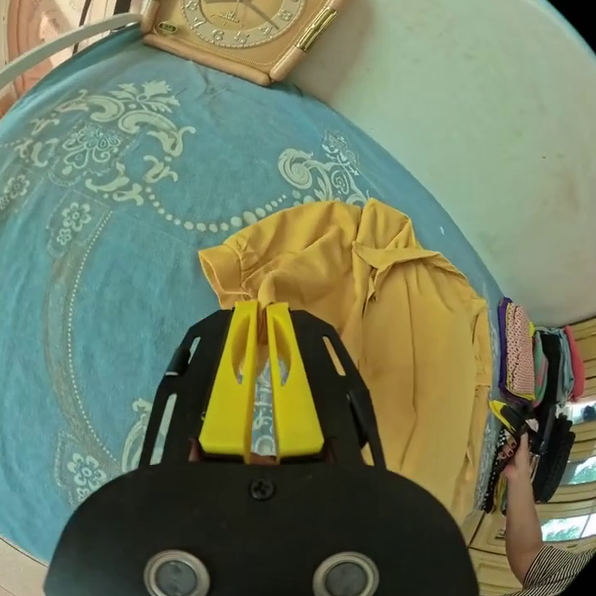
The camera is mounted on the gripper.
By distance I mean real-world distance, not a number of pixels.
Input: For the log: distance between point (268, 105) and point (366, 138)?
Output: 33.6 centimetres.
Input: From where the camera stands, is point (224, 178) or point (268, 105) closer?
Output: Point (224, 178).
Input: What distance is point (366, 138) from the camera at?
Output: 63.0 centimetres.
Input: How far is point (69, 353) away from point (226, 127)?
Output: 44.6 centimetres.
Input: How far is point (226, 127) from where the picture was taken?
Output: 36.3 centimetres.
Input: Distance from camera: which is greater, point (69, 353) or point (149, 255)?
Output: Point (149, 255).
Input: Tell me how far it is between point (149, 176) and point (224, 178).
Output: 11.6 centimetres.
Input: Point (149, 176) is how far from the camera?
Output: 26.8 centimetres.
